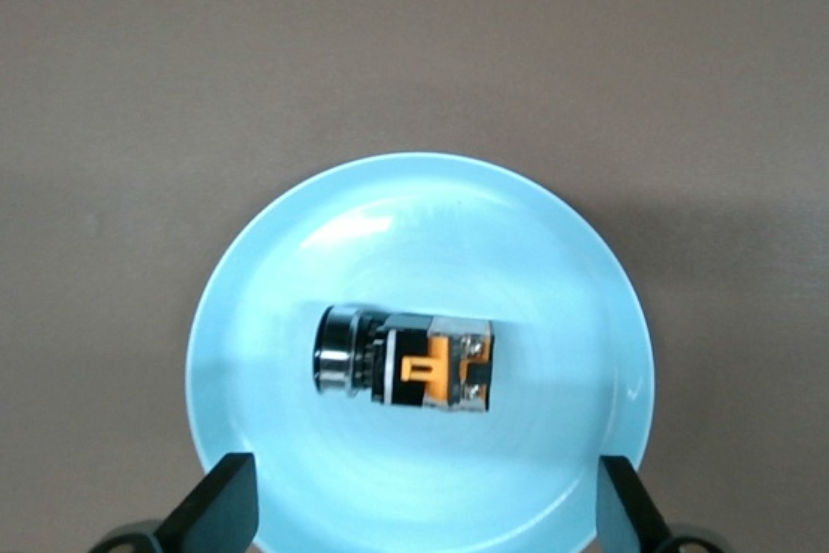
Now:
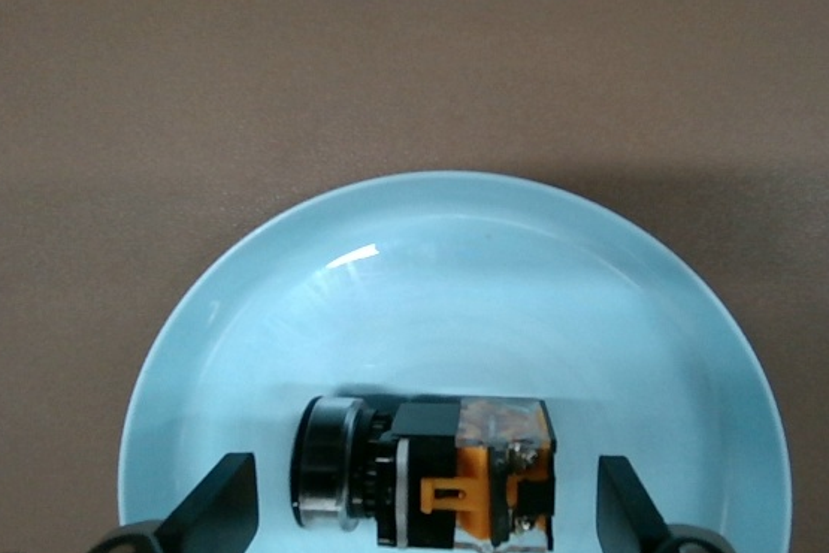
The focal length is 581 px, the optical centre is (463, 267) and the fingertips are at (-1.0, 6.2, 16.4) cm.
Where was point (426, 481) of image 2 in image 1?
[406, 359]
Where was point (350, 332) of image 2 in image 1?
[357, 264]
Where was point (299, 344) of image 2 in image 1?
[319, 271]
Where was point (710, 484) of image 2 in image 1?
[602, 379]
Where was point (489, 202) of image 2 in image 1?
[461, 177]
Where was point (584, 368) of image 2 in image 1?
[521, 299]
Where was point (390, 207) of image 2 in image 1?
[391, 176]
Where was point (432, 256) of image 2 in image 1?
[419, 214]
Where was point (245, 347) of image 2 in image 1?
[280, 272]
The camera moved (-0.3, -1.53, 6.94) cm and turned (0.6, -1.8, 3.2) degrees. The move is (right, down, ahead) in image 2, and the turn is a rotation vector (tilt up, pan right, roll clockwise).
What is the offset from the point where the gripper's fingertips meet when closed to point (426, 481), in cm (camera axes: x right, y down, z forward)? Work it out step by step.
Same point in image 1: (406, 359)
Lens distortion: small
Without the rotation = (406, 359) rotated by (-0.6, 1.8, -3.2) degrees = (430, 368)
Parallax in y = 368 − 481 = -113 px
Pixels from centre = 368 − 267 = 101 px
Depth = (focal length × move down − pixels from centre × move ahead) ÷ parallax = (581 × (-1.53) − 101 × 6.94) ÷ (-113) = (-888.93 − 700.94) ÷ (-113) = -1589.87 ÷ (-113) = 14.1 cm
Right of the camera = (x − centre x) × depth ÷ focal length = (426 − 463) × 14.1 ÷ 581 = -0.9 cm
Down from the camera = (y − centre y) × depth ÷ focal length = (481 − 267) × 14.1 ÷ 581 = 5.2 cm
Offset = (right, down, depth) − fingertips = (-0.9, 5.2, 14.1) − (-1.0, 6.2, 16.4) = (0.1, -1.0, -2.3) cm
Would the fingertips close on that exact spot? maybe
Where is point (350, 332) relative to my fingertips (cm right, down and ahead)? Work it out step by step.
Same point in image 1: (357, 264)
Lens distortion: small
Without the rotation = (357, 264) rotated by (-0.6, 1.8, -3.2) degrees = (376, 275)
Parallax in y = 275 − 332 = -57 px
Pixels from centre = 275 − 267 = 8 px
Depth = (focal length × move down − pixels from centre × move ahead) ÷ parallax = (581 × (-1.53) − 8 × 6.94) ÷ (-57) = (-888.93 − 55.52) ÷ (-57) = -944.45 ÷ (-57) = 16.6 cm
Right of the camera = (x − centre x) × depth ÷ focal length = (350 − 463) × 16.6 ÷ 581 = -3.2 cm
Down from the camera = (y − centre y) × depth ÷ focal length = (332 − 267) × 16.6 ÷ 581 = 1.9 cm
Offset = (right, down, depth) − fingertips = (-3.2, 1.9, 16.6) − (-1.0, 6.2, 16.4) = (-2.2, -4.3, 0.2) cm
Would the fingertips close on that exact spot? no
